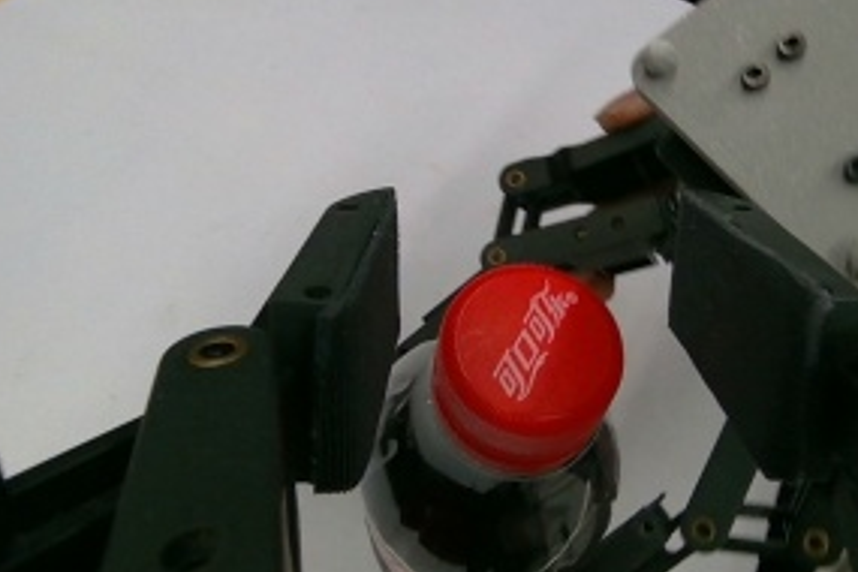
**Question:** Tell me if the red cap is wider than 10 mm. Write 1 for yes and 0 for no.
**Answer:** 1

